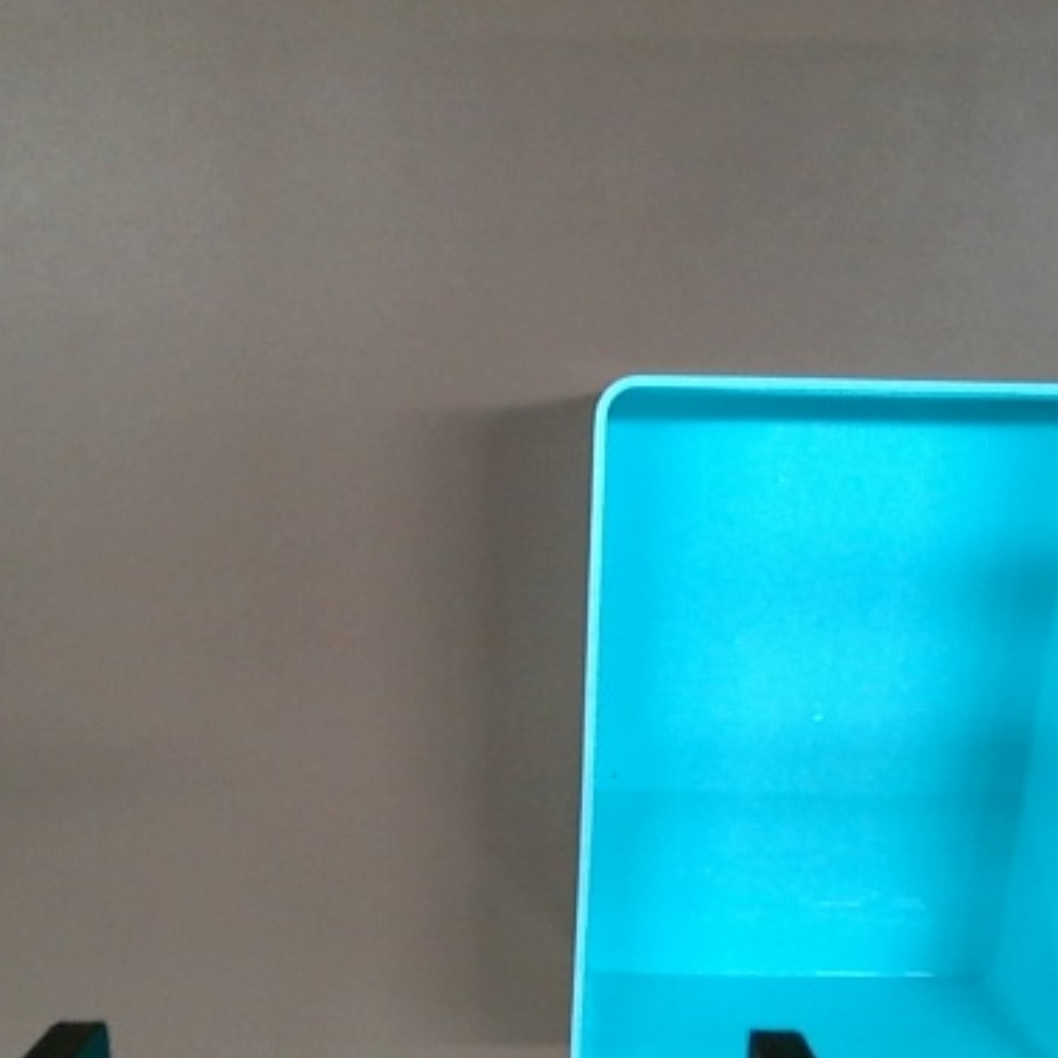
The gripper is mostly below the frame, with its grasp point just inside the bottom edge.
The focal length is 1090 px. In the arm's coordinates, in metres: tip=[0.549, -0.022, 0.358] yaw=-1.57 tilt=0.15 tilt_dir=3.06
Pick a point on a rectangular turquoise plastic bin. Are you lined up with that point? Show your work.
Rectangular turquoise plastic bin: pixel (905, 614)
Spot straight below the gripper: (488, 586)
Gap right in the image ≈ 0.196 m
Gap up in the image ≈ -0.014 m
Image right, in the arm's axes = (cos(yaw), sin(yaw)) = (cos(-1.57), sin(-1.57)) = (0.001, -1.000)
Image up, in the arm's axes = (-sin(yaw), cos(yaw)) = (1.000, 0.001)
Move = gap right · image right + gap up · image up = 0.196 · (0.001, -1.000) + (-0.014) · (1.000, 0.001) = (-0.014, -0.196) m
Target = tip + move = (0.549, -0.022) + (-0.014, -0.196) = (0.535, -0.218) m
Length of the move = √((-0.014)² + (-0.196)²) = 0.196 m
Lined up (within 0.02 m)? 0.196 ≥ 0.02, so no
